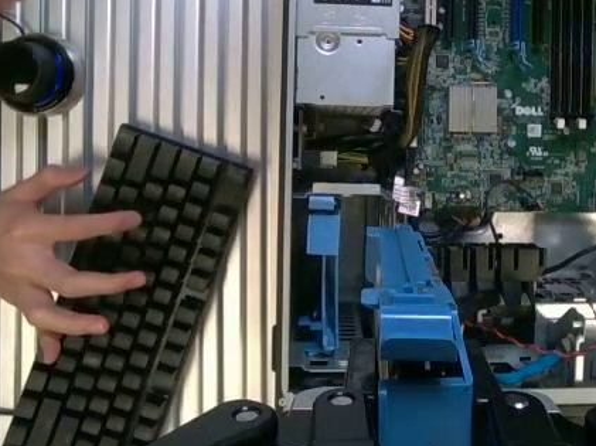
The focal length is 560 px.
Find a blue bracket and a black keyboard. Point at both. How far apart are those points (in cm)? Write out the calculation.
Blue bracket: at (423, 364), depth: about 11.2 cm
Black keyboard: at (94, 407), depth: about 46.7 cm
Gap in the image plane: about 30.4 cm
Depth gap = 46.7 - 11.2 = 35.5 cm
Total distance = sqrt(gap in the image plane^2 + depth gap^2) = sqrt(30.4^2 + 35.5^2) = 46.7 cm
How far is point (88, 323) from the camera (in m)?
0.43
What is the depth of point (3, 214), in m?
0.41
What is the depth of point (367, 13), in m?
0.36
